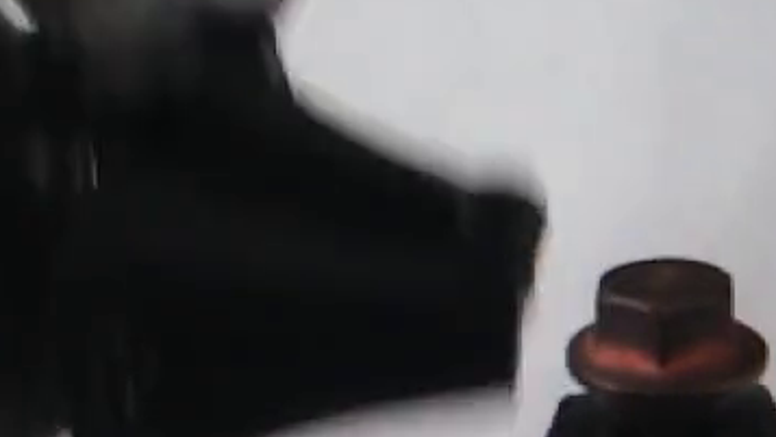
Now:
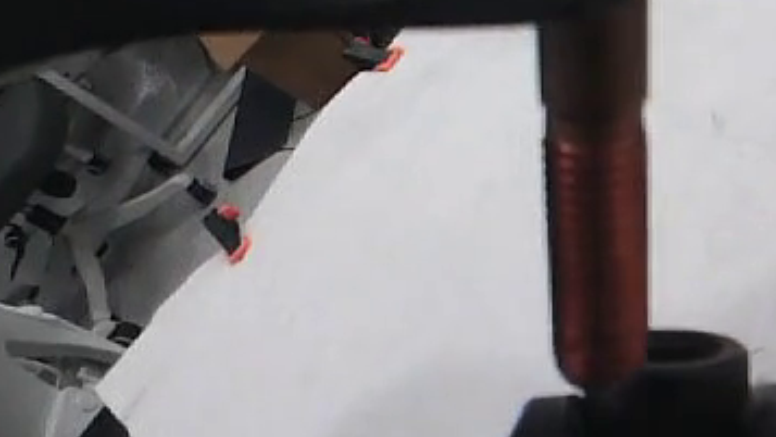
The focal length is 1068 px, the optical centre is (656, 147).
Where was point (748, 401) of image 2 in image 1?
on the gripper
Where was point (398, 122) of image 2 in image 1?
out of view
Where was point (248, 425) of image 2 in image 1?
out of view
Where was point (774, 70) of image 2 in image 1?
out of view
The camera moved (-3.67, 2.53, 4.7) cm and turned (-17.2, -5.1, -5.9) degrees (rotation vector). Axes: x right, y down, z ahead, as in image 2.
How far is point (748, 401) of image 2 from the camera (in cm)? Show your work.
Same point in image 1: it moves with the camera, so can't triangulate
Depth ≈ 11.0 cm
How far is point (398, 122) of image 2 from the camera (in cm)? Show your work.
Same point in image 1: out of view, so can't triangulate
Depth ≈ 60.6 cm
